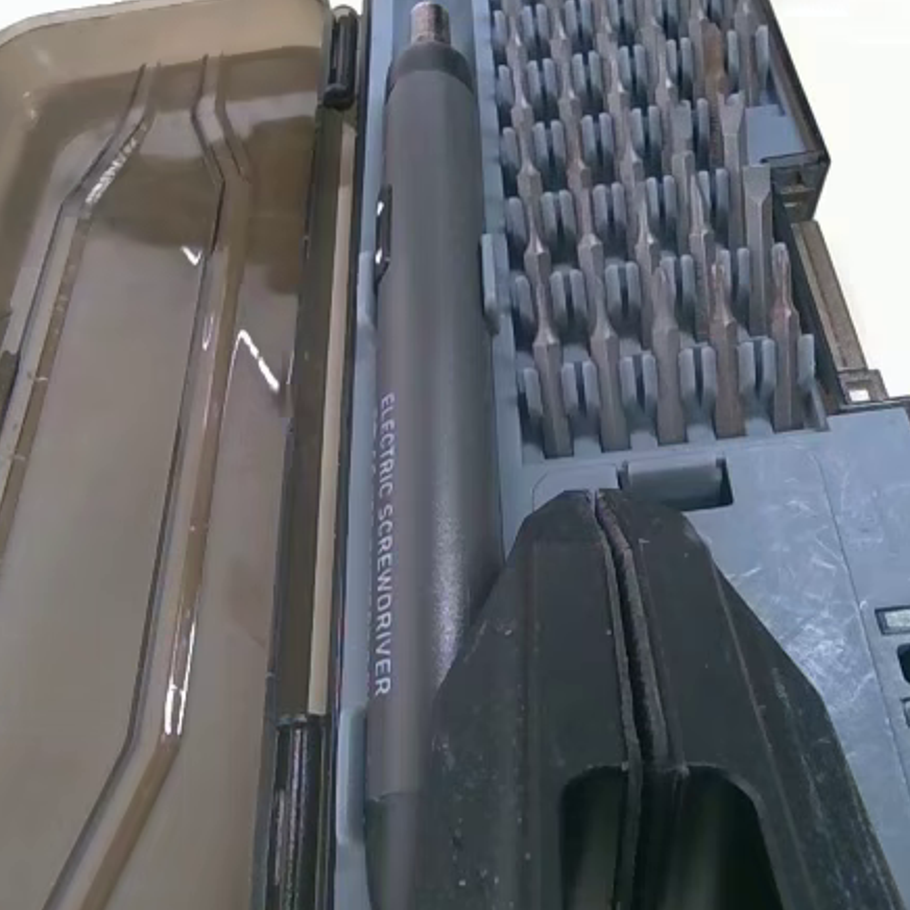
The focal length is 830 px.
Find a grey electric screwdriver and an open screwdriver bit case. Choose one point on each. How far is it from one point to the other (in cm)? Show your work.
Grey electric screwdriver: at (416, 391), depth ~ 10.8 cm
Open screwdriver bit case: at (848, 579), depth ~ 9.7 cm
Gap across the image ~ 5.7 cm
Depth gap = 10.8 - 9.7 = 1.1 cm
Distance = sqrt(gap across the image**2 + depth gap**2) = sqrt(5.7**2 + 1.1**2) = 5.8 cm
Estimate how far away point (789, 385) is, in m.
0.11
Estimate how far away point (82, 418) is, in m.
0.15
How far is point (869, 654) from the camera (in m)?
0.09
